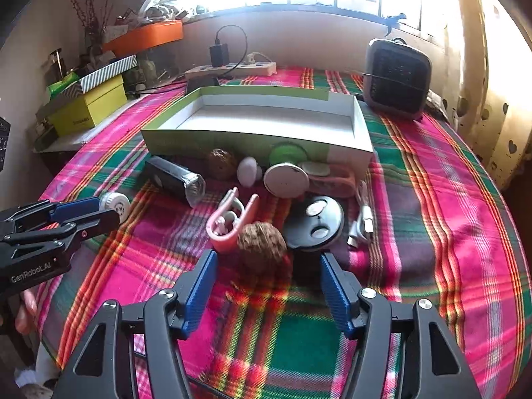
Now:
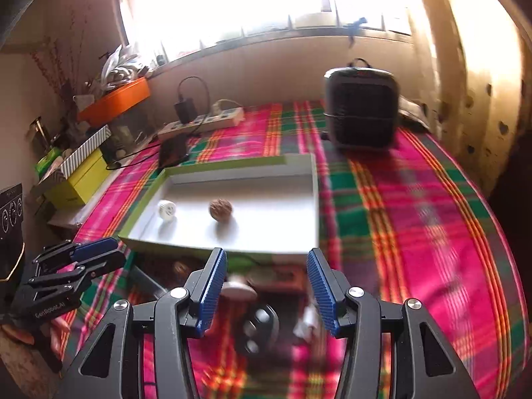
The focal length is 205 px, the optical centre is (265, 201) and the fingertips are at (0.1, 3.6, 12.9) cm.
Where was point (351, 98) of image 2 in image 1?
[390, 64]
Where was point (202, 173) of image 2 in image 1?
[240, 96]
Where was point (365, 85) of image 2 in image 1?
[404, 56]
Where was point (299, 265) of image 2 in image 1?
[350, 166]
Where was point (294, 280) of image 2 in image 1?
[348, 177]
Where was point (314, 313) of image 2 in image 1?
[370, 213]
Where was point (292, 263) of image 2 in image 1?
[343, 163]
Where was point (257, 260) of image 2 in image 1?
[309, 153]
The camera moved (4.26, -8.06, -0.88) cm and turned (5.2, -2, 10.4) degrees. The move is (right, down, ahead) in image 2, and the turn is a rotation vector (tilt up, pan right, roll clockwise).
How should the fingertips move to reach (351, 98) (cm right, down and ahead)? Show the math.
Same point in image 1: (390, 64)
Lens distortion: too large to triangulate
Depth by eye ≈ 24.0 cm
Right of the camera ≈ 12.0 cm
Down from the camera ≈ -14.2 cm
Offset = (right, down, depth) − fingertips = (12.0, -14.2, 24.0) − (0.1, 3.6, 12.9) = (11.9, -17.8, 11.1) cm
Between the fingers? no
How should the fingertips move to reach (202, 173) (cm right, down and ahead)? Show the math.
Same point in image 1: (240, 96)
Lens distortion: too large to triangulate
Depth by eye ≈ 29.9 cm
Right of the camera ≈ -9.4 cm
Down from the camera ≈ -4.2 cm
Offset = (right, down, depth) − fingertips = (-9.4, -4.2, 29.9) − (0.1, 3.6, 12.9) = (-9.5, -7.8, 17.0) cm
Between the fingers? no
